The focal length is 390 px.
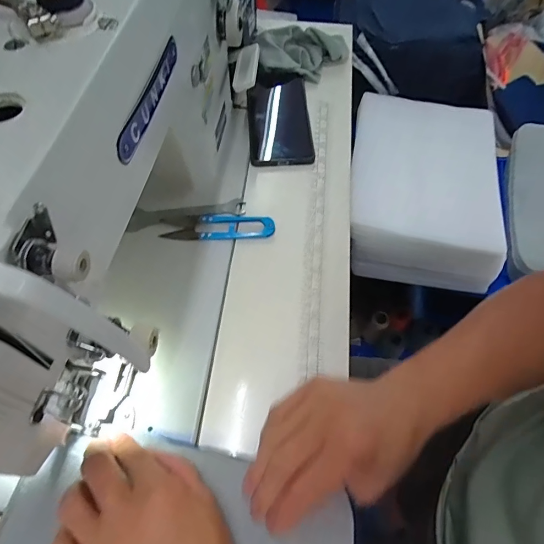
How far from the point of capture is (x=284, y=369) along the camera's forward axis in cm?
49.3

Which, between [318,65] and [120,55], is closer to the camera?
[120,55]

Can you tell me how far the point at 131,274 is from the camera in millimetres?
397

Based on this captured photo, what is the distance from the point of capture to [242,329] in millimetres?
489

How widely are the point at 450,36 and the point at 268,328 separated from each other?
2.227 feet

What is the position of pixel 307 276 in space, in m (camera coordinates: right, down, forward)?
(0.036, 0.004, 0.396)

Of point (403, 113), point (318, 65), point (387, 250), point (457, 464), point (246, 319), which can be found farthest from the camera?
point (403, 113)

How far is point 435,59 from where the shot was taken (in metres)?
0.769

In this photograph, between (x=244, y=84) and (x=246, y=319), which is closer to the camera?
(x=244, y=84)

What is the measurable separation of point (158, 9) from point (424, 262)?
511 mm

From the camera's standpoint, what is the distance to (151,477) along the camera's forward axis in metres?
0.265

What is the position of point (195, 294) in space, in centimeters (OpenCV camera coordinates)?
(-7.8, 2.3, 40.1)

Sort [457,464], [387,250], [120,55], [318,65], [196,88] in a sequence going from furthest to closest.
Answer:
[387,250]
[318,65]
[457,464]
[196,88]
[120,55]

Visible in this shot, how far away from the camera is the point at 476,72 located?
0.784 metres

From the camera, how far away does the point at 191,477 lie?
28.3 cm

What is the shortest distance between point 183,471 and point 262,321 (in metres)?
0.228

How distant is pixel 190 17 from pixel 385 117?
56.8cm

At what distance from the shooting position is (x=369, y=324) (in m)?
1.036

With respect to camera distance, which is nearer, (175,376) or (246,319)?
(175,376)

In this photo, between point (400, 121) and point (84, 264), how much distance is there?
31.35 inches

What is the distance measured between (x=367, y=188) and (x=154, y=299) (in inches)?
29.80

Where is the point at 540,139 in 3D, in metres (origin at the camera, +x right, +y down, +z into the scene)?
(0.530, -0.262, 0.779)

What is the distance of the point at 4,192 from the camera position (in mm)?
164
